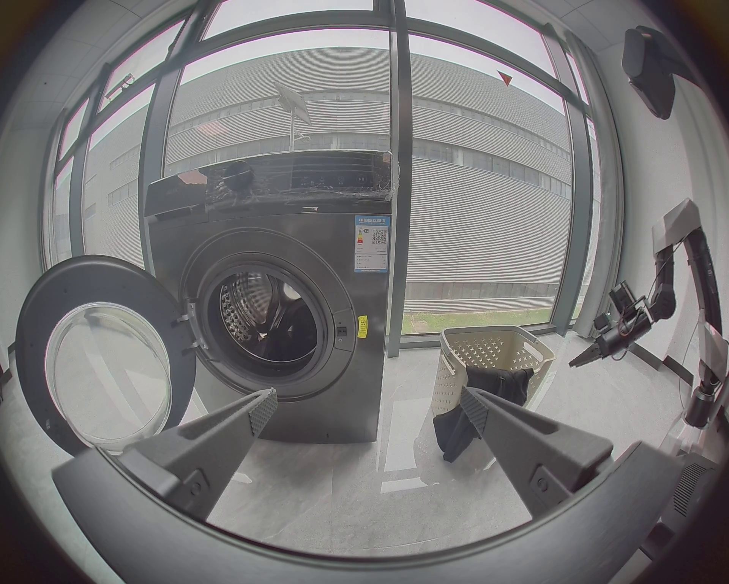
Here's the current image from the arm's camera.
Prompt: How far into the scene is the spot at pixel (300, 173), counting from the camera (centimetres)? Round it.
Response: approximately 32cm

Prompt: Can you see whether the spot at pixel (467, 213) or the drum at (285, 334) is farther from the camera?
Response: the spot at pixel (467, 213)

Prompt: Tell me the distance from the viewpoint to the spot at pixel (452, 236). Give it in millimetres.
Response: approximately 1005mm

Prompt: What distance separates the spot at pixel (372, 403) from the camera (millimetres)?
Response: approximately 511mm

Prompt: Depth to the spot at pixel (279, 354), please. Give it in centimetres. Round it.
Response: approximately 56cm

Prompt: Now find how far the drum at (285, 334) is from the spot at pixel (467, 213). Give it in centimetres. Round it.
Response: approximately 106cm

